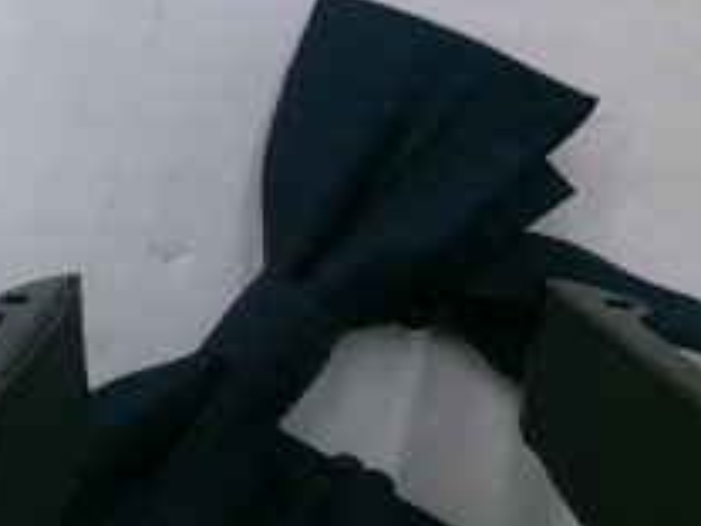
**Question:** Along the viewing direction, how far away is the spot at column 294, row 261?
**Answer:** ~113 mm.

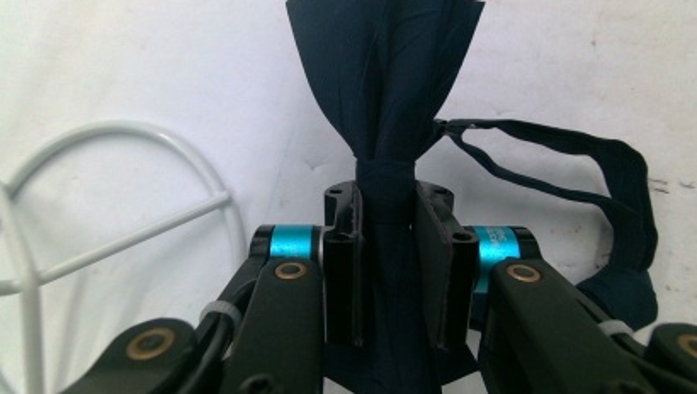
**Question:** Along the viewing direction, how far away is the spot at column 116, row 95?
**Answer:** ~177 mm.

